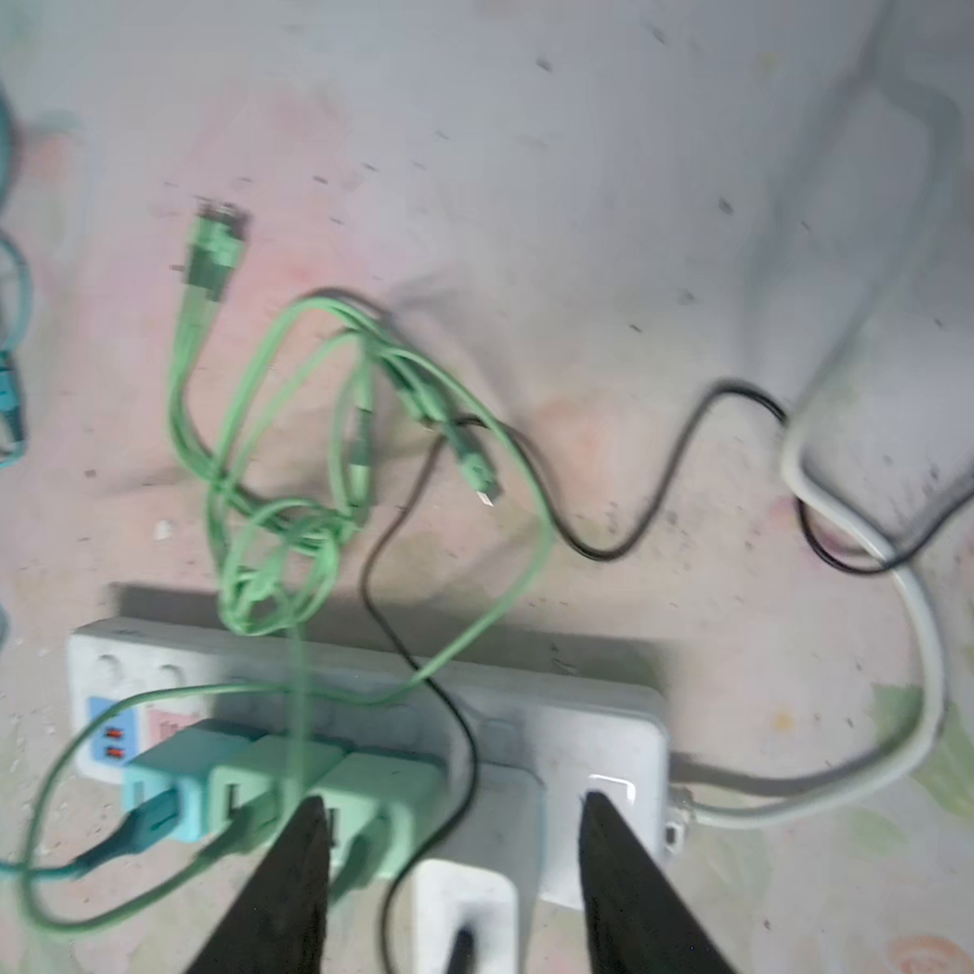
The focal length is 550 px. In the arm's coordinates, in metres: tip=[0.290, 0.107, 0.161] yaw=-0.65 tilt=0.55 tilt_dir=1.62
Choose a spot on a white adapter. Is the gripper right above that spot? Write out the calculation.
White adapter: pixel (467, 894)
Going straight down, the gripper lands at: (568, 615)
Gap right in the picture ≈ -0.017 m
Gap up in the picture ≈ -0.062 m
Picture right, in the arm's axes = (cos(yaw), sin(yaw)) = (cos(-0.65), sin(-0.65)) = (0.796, -0.605)
Picture up, in the arm's axes = (-sin(yaw), cos(yaw)) = (0.605, 0.796)
Move = gap right · picture right + gap up · picture up = -0.017 · (0.796, -0.605) + (-0.062) · (0.605, 0.796) = (-0.051, -0.039) m
Target = tip + move = (0.290, 0.107) + (-0.051, -0.039) = (0.239, 0.068) m
Length of the move = √((-0.051)² + (-0.039)²) = 0.064 m
Lined up (within 0.02 m)? 0.064 ≥ 0.02, so no
